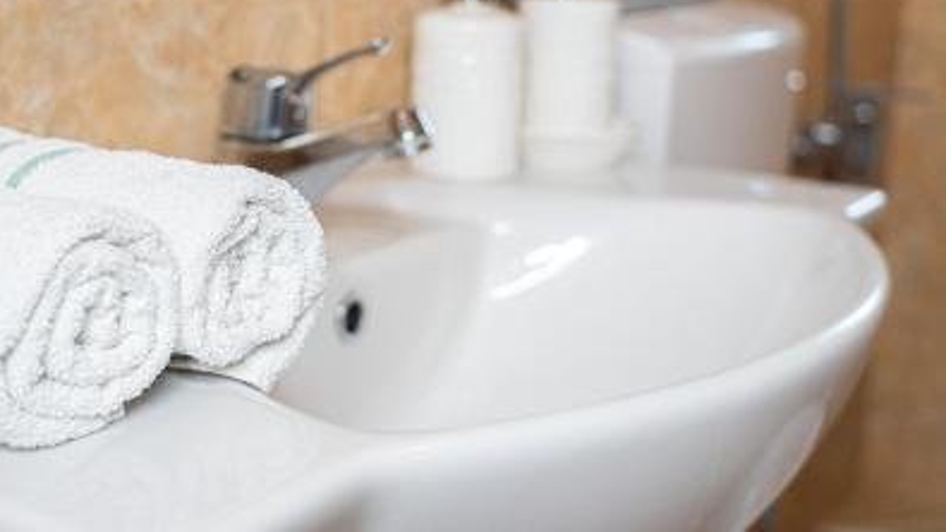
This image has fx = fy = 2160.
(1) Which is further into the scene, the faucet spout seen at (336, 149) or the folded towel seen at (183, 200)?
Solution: faucet spout
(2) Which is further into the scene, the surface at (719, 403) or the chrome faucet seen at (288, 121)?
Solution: chrome faucet seen at (288, 121)
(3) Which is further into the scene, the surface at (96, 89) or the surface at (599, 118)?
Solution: surface at (599, 118)
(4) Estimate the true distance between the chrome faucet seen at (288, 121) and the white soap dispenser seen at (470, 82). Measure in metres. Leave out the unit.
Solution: 0.17
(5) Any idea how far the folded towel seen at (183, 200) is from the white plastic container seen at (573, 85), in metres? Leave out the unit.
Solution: 0.59
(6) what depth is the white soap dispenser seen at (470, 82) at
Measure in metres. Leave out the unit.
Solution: 1.43
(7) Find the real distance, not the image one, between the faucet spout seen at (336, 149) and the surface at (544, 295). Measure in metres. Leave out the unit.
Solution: 0.18
